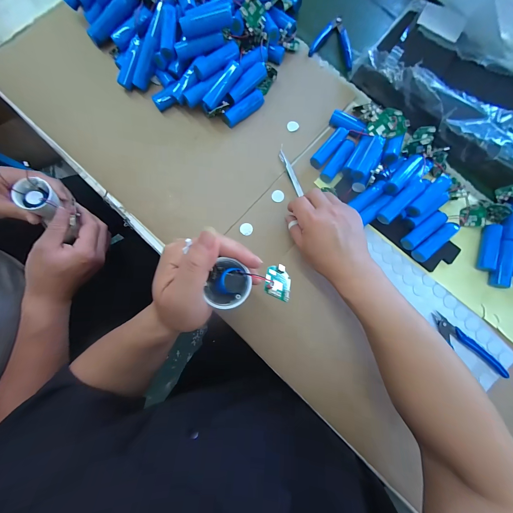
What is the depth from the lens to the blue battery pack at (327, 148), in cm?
37.1
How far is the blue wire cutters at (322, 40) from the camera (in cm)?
42.0
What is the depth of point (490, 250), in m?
0.346
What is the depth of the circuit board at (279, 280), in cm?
23.4
